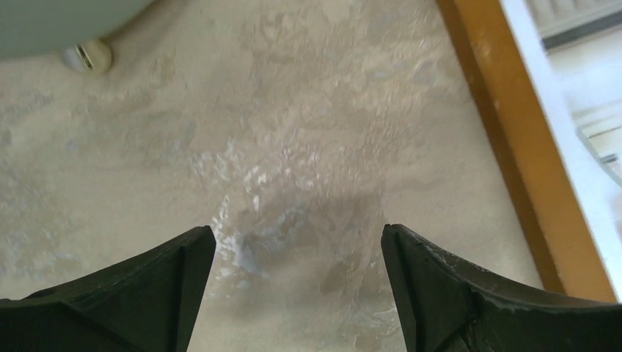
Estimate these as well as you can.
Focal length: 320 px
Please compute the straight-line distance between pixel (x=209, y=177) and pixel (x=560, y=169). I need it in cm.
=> 18.0 centimeters
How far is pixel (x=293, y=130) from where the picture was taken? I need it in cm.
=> 17.9 centimeters
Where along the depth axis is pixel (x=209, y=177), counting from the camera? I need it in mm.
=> 182 millimeters
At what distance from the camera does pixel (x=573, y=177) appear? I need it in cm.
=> 15.4 centimeters
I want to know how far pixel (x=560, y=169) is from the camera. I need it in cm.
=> 14.6 centimeters
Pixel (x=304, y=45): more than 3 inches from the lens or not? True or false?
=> true
